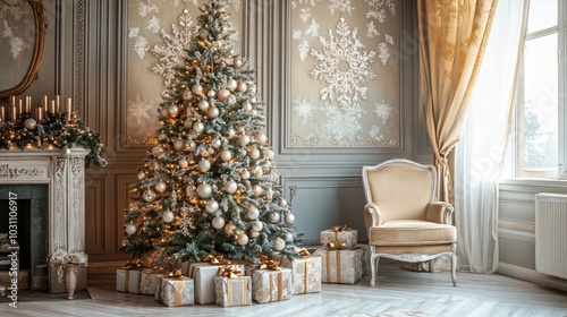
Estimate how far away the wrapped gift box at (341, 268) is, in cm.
534.8
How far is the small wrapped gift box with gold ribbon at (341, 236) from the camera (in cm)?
549.6
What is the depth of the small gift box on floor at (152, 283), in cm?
490.2
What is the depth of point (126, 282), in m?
4.984
